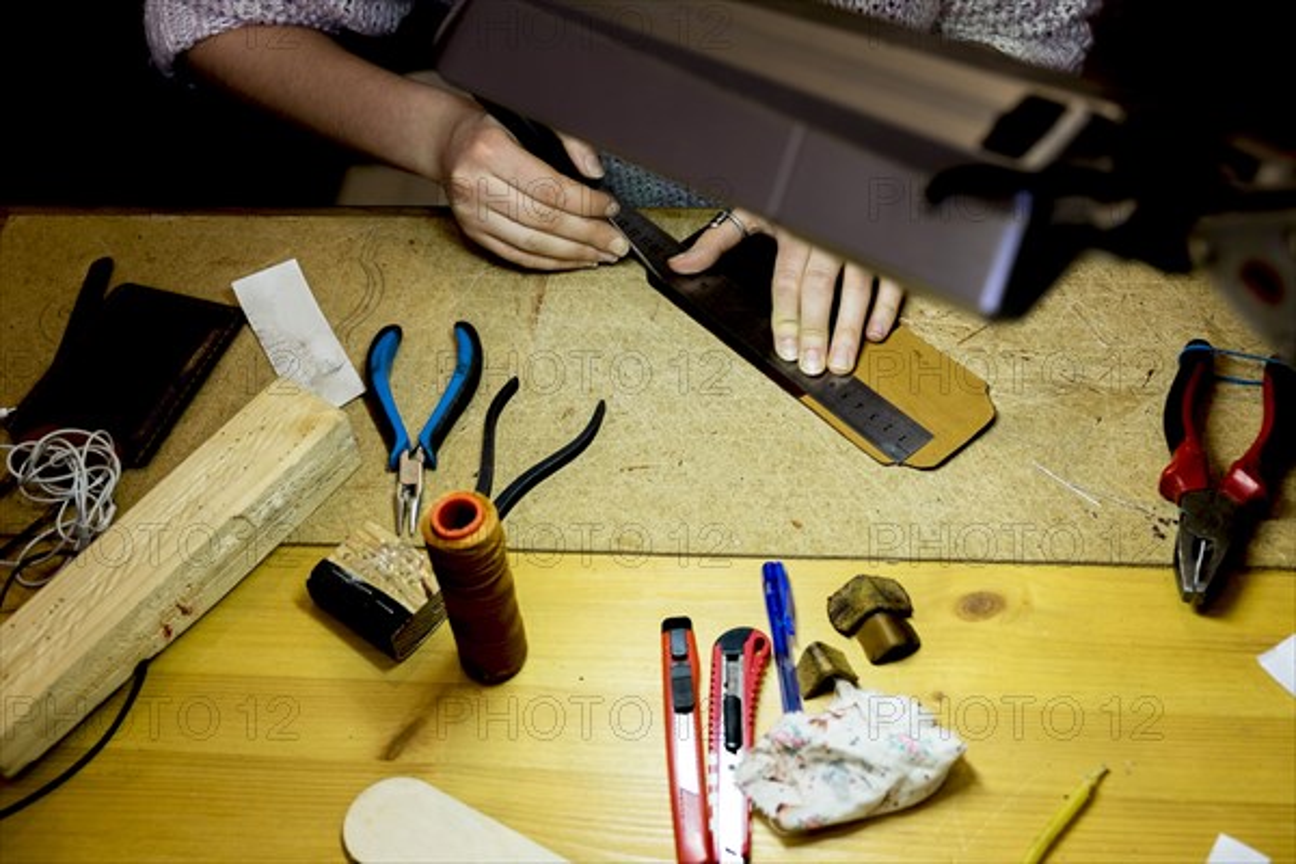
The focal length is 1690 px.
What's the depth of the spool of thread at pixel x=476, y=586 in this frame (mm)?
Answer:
809 mm from the camera.
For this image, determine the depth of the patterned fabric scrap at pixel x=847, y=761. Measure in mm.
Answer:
824 mm, roughly.
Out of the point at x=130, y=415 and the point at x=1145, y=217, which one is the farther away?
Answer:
It's the point at x=130, y=415.
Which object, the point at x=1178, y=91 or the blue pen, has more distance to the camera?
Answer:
The blue pen is further.
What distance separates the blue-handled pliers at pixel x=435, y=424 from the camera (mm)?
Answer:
About 969 mm.
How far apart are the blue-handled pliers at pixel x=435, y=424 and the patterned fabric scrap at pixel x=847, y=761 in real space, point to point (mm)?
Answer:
That's roughly 310 mm.
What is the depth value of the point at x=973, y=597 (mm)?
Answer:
Around 902 mm.
